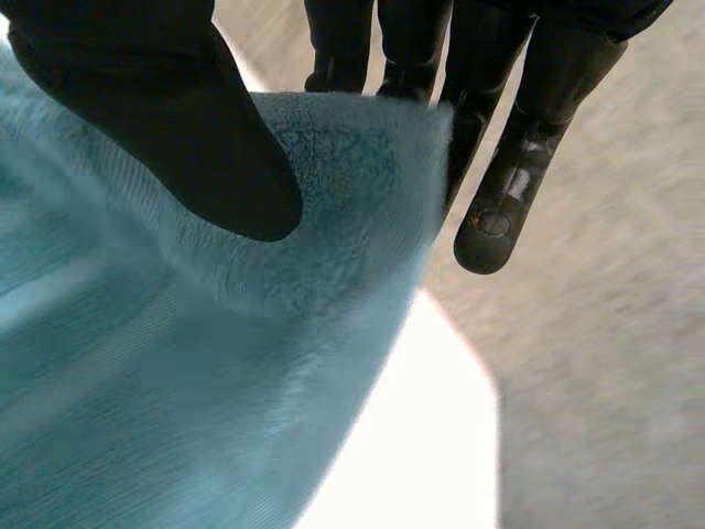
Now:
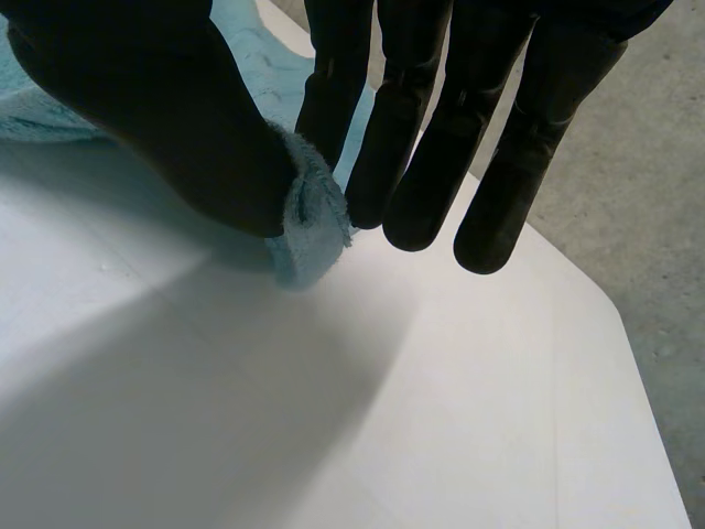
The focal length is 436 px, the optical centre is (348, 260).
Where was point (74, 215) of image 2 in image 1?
out of view
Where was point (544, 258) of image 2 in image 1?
[436, 341]
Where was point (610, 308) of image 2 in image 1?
[490, 393]
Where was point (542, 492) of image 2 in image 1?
out of view
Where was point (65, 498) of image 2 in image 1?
out of view
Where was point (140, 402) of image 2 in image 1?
out of view
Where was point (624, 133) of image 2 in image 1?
[522, 239]
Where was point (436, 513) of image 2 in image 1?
out of view
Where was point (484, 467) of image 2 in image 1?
out of view
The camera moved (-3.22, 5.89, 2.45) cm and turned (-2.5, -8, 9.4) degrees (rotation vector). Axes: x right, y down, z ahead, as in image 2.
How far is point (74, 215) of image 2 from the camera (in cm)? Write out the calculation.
Same point in image 1: out of view, so can't triangulate
Depth by eye: about 16.7 cm
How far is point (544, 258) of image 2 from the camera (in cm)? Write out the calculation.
Same point in image 1: (436, 341)
Lens distortion: small
Without the rotation = (436, 341) rotated by (2.5, 8, -9.4) degrees = (512, 303)
Shift in y = 303 - 258 = 45 px
Pixels from centre = 303 - 260 = 43 px
Depth = (focal length * move down - pixels from centre * move ahead) / shift = (436 * 5.89 - 43 * 2.45) / 45 = (2568.04 - 105.35) / 45 = 2462.69 / 45 = 54.7 cm
